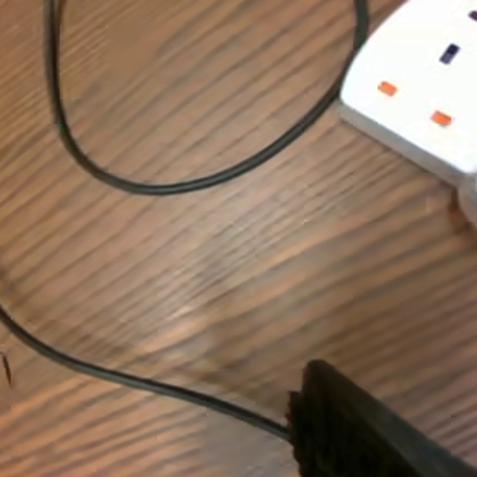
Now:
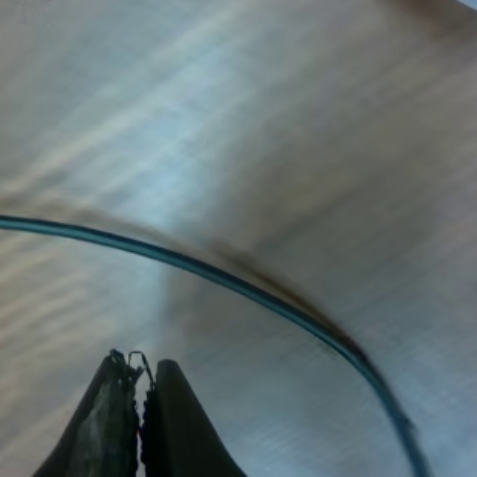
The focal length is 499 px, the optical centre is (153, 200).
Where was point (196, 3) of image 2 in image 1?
[307, 221]
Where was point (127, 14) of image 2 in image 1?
[252, 223]
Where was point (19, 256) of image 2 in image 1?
[148, 404]
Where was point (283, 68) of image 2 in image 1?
[375, 276]
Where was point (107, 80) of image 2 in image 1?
[233, 271]
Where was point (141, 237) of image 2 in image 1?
[253, 401]
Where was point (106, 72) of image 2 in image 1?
[232, 265]
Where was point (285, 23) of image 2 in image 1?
[377, 242]
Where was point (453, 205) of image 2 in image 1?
out of view
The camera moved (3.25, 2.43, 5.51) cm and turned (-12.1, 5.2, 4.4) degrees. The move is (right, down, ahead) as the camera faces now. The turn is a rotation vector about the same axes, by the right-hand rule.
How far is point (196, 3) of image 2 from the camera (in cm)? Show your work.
Same point in image 1: (307, 221)
Lens distortion: small
Without the rotation = (307, 221) rotated by (12.1, -5.2, -4.4) degrees = (258, 105)
Parallax in y = 105 − 3 = 102 px
Pixels from centre = 105 − 200 = -95 px
Depth = (focal length × move down − pixels from centre × move ahead) / parallax = (499 × 2.43 − (-95) × 5.51) / 102 = (1212.57 − (-523.45)) / 102 = 1736.02 / 102 = 17.0 cm
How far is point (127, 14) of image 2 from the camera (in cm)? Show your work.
Same point in image 1: (252, 223)
Lens distortion: small
Without the rotation = (252, 223) rotated by (12.1, -5.2, -4.4) degrees = (204, 111)
Parallax in y = 111 − 14 = 97 px
Pixels from centre = 111 − 200 = -89 px
Depth = (focal length × move down − pixels from centre × move ahead) / parallax = (499 × 2.43 − (-89) × 5.51) / 97 = (1212.57 − (-490.39)) / 97 = 1702.96 / 97 = 17.6 cm
